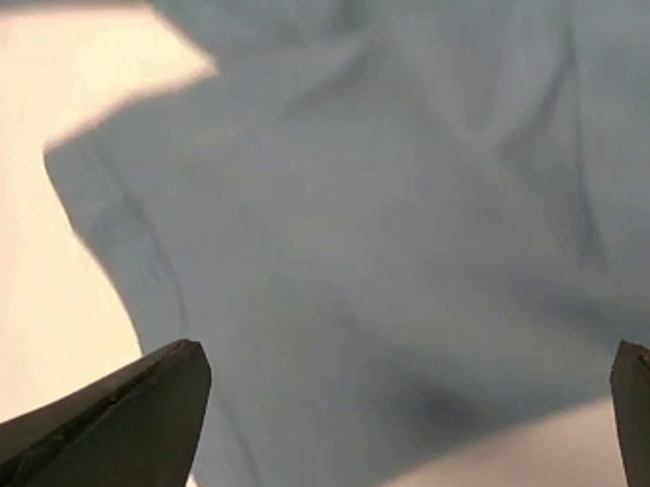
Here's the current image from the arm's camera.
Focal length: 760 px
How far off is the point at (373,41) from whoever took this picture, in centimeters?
24.2 centimeters.
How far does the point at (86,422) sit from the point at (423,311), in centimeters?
15.8 centimeters.
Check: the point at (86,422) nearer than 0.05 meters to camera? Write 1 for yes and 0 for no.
0
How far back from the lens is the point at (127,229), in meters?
0.297 meters.
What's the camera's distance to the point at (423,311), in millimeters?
249 millimeters.
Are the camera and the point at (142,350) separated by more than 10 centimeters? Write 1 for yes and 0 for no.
1
